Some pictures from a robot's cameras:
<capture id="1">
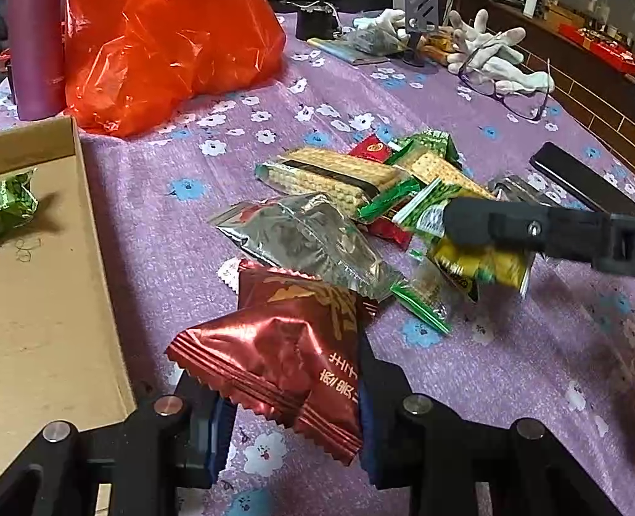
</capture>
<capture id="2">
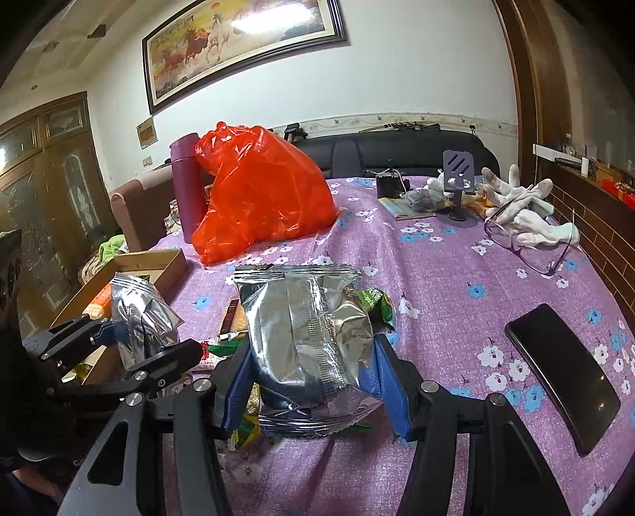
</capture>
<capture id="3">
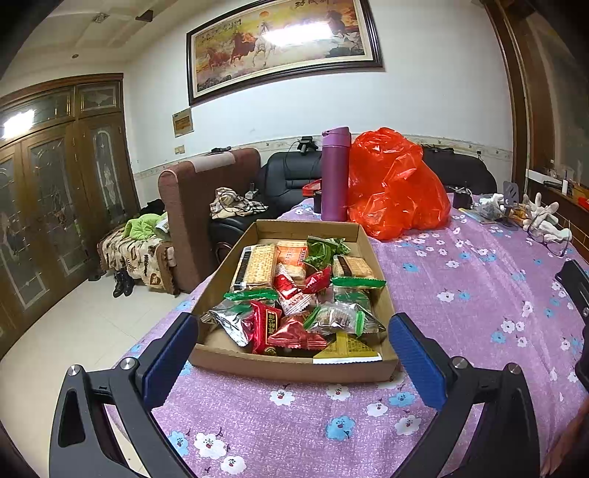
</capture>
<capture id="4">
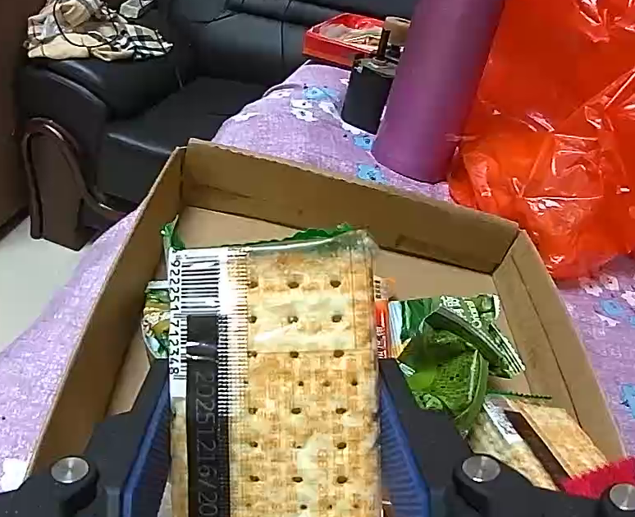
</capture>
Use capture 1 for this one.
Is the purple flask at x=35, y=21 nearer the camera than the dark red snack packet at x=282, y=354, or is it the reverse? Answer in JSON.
{"value": "dark red snack packet"}
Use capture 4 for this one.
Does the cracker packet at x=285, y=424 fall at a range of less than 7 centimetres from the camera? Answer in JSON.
{"value": false}
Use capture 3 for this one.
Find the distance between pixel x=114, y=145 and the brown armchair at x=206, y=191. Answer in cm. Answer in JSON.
{"value_cm": 224.9}
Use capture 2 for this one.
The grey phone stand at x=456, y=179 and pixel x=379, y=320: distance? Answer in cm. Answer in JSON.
{"value_cm": 31.0}
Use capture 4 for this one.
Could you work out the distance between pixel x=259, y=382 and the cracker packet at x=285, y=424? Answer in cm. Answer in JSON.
{"value_cm": 1.0}
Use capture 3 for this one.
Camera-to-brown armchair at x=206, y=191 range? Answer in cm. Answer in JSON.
{"value_cm": 135.3}
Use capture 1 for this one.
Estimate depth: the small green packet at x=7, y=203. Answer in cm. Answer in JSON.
{"value_cm": 18.0}
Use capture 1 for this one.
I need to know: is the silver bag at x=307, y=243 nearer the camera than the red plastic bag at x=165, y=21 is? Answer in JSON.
{"value": true}
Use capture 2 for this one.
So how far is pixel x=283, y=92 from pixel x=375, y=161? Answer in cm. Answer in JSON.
{"value_cm": 85.4}
